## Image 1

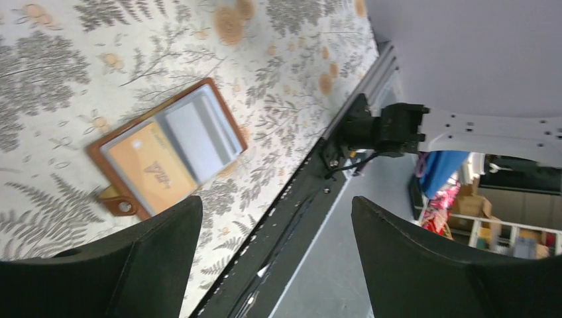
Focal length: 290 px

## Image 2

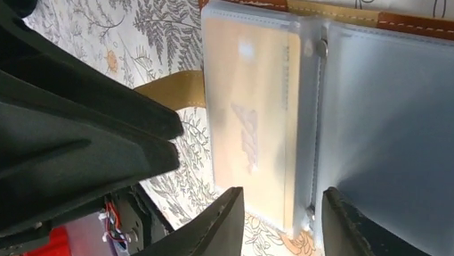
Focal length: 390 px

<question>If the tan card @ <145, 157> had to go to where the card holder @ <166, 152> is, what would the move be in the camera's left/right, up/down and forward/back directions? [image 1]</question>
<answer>Right 1.5 cm; up 0.6 cm; forward 1.6 cm.</answer>
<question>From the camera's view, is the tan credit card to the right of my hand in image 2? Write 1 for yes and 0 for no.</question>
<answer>0</answer>
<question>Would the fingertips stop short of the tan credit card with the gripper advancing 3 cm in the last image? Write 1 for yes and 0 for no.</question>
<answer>1</answer>
